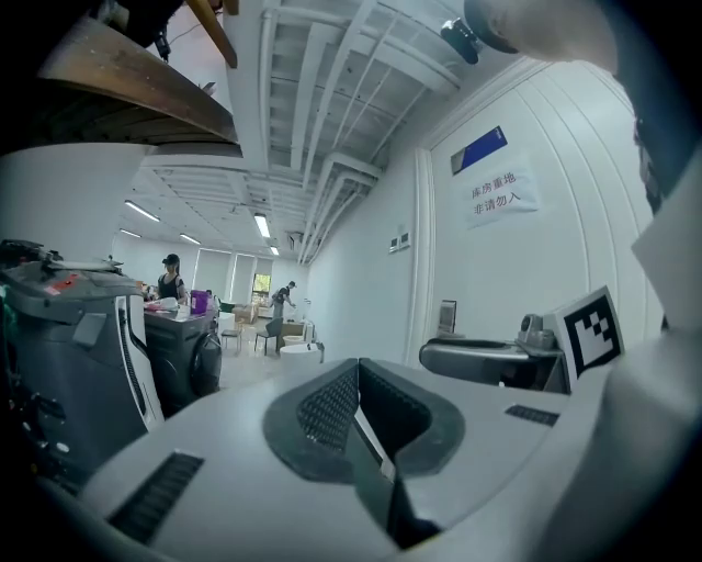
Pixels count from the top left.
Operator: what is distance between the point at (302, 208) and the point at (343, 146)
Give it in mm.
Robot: approx. 1513 millimeters
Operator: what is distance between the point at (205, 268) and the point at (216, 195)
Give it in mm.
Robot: approx. 2515 millimeters
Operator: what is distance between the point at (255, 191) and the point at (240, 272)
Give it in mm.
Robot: approx. 2577 millimeters
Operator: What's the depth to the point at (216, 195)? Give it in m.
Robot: approx. 2.154 meters
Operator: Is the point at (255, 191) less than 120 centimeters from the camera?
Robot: nope
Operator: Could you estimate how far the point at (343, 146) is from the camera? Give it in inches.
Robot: approx. 54.4 inches
